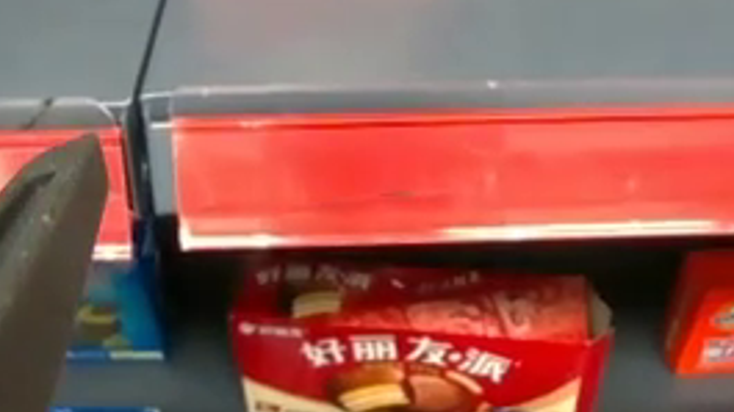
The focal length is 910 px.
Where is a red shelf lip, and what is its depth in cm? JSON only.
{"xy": [297, 181], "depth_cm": 25.7}
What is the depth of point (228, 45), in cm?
27.5
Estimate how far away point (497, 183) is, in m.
0.262
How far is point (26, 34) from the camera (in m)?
0.282
